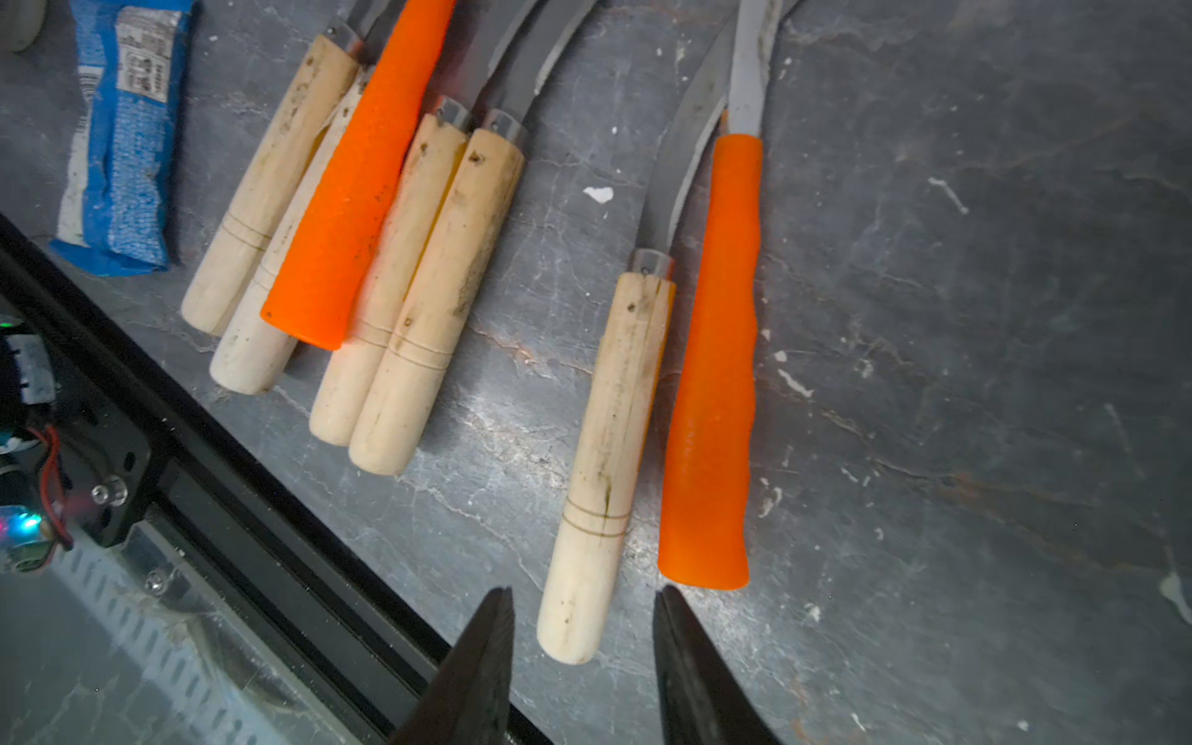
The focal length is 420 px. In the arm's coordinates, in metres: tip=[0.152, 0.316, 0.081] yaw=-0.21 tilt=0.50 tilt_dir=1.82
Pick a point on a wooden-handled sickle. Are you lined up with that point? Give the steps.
Wooden-handled sickle: pixel (606, 439)
Going straight down, the gripper lands at: (622, 524)
Offset right in the image ≈ -0.005 m
Offset up in the image ≈ 0.029 m
Image right, in the arm's axes = (cos(yaw), sin(yaw)) = (cos(-0.21), sin(-0.21)) = (0.978, -0.208)
Image up, in the arm's axes = (-sin(yaw), cos(yaw)) = (0.208, 0.978)
Move = offset right × image right + offset up × image up = -0.005 × (0.978, -0.208) + 0.029 × (0.208, 0.978) = (0.001, 0.029) m
Goal = tip + move = (0.152, 0.316) + (0.001, 0.029) = (0.153, 0.345) m
Length of the move = √(0.001² + 0.029²) = 0.029 m
Lined up (within 0.02 m)? 0.029 ≥ 0.02, so no
